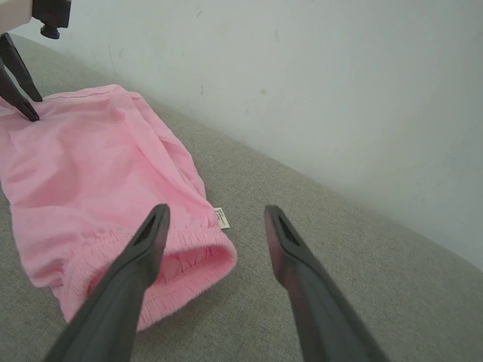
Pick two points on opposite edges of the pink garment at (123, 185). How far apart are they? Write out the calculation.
Actual span ≈ 17.1 cm
Opposite edges: (14, 237), (189, 155)
Span in pixels = √((189 - 14)² + (237 - 155)²) = 193 px
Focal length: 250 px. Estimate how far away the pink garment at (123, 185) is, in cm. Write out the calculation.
Depth = focal length · actual span / span in pixels = 250 · 17.1 / 193 = 22.2 cm
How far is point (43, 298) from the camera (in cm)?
16.4
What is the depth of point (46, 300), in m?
0.163
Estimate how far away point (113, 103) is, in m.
0.333
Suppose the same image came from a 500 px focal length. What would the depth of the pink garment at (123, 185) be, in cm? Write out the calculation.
Depth = focal length · actual span / span in pixels = 500 · 17.1 / 193 = 44.3 cm
